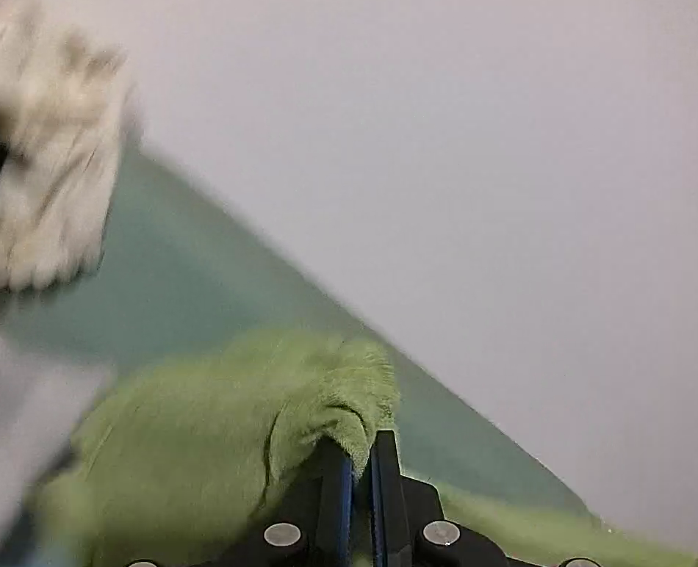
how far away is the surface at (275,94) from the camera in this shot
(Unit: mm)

Maybe 491 millimeters.

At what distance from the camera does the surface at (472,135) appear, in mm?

507 millimeters, roughly.

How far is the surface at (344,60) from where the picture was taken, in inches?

Maybe 19.1 inches.

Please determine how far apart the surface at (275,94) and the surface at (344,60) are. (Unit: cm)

It's about 9.0 centimeters.

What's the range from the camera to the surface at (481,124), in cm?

Roughly 50.4 centimeters.

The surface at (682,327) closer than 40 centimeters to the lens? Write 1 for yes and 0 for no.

0

